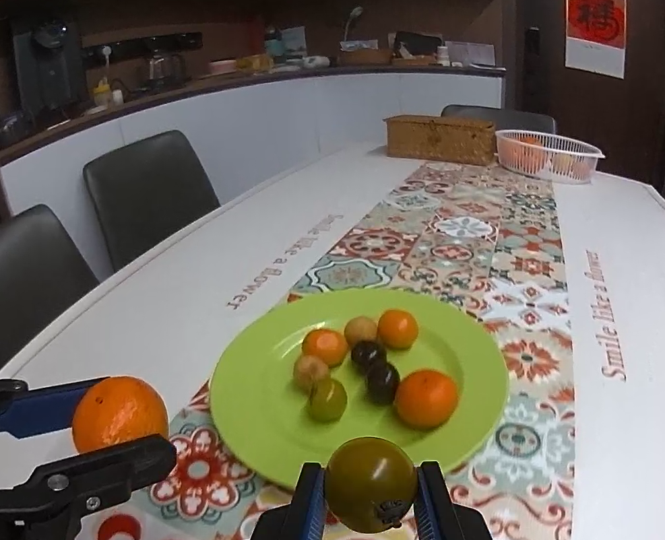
[INFO] estimated depth of the greenish-brown fruit @ (372, 483): 97 mm
[INFO] the spot at pixel (342, 336) z distance from camera: 320 mm
[INFO] the spot at pixel (164, 41) or the spot at pixel (451, 351) in front: The spot at pixel (451, 351)
[INFO] estimated 3D distance, the greenish-brown fruit @ (372, 483) to the spot at pixel (465, 266): 403 mm
[INFO] the spot at pixel (176, 349) camera depth: 376 mm
